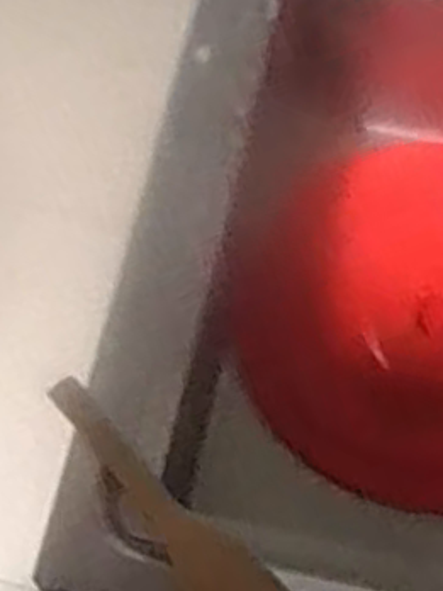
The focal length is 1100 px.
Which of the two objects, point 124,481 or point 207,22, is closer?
point 124,481

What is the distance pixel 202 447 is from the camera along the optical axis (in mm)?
1005

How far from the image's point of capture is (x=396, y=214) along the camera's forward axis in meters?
1.109

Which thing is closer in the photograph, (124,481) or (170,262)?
(124,481)

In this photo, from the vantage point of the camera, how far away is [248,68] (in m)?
0.935

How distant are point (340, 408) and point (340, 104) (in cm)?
31.1

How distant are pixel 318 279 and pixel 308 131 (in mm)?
158

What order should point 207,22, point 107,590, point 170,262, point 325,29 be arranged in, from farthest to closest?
point 325,29 > point 207,22 > point 170,262 > point 107,590

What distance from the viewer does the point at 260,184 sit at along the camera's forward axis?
1.091m

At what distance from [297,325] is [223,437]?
0.133m

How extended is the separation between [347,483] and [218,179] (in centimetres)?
30.9

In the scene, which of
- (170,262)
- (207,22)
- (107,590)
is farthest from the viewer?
(207,22)

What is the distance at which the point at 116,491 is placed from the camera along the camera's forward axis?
777mm

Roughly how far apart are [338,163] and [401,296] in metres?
0.143

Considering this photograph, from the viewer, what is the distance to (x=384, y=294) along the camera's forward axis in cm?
109.1

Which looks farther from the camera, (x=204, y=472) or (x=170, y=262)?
(x=204, y=472)

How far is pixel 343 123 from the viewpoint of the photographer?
44.15 inches

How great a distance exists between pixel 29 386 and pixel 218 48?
905 millimetres

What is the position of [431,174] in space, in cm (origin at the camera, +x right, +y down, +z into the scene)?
(20.9, -11.9, 111.5)

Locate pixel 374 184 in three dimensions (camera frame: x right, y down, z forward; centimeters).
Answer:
(15.1, -10.9, 111.2)

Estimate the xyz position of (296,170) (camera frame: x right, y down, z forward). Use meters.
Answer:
(0.072, -0.119, 1.088)

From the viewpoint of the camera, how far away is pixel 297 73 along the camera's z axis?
1142 mm

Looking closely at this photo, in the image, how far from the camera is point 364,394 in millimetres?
1045
